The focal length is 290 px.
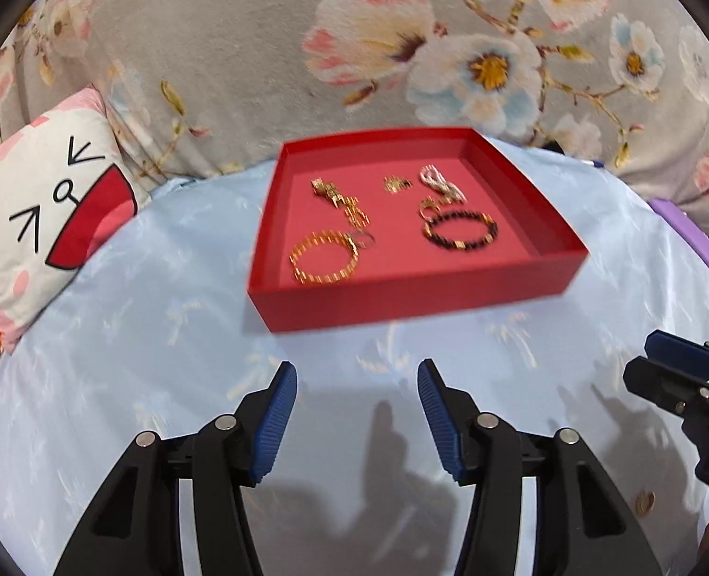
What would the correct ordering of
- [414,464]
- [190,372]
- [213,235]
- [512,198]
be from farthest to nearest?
[213,235], [512,198], [190,372], [414,464]

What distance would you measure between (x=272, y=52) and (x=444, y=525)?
0.50 metres

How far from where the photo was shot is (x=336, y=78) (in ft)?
1.08

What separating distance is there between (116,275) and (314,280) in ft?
0.87

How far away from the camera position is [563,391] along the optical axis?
14.2 cm

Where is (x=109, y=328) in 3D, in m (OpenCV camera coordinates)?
(-0.243, 0.039, 0.207)

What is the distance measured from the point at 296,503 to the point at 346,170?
0.34m

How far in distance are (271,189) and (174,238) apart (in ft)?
0.48

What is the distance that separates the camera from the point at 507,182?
0.857 ft

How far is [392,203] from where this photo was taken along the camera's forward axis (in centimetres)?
29.0

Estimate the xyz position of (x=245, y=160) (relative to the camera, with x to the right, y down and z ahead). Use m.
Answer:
(-0.181, -0.213, 0.423)

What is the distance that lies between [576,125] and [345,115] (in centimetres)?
40.9

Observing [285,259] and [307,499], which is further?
[285,259]

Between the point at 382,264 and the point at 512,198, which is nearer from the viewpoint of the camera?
the point at 382,264

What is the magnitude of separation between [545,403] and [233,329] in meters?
0.22

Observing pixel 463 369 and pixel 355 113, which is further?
pixel 355 113

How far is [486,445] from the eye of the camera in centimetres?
6.5

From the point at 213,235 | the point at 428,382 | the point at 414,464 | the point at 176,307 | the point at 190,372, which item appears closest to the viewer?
the point at 428,382

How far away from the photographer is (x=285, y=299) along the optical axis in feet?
0.56

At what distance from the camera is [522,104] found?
1.097 feet

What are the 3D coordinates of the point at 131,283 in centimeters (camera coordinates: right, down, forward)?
(-25.0, -0.5, 25.2)

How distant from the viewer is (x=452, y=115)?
14.61 inches

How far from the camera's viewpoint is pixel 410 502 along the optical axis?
0.368ft
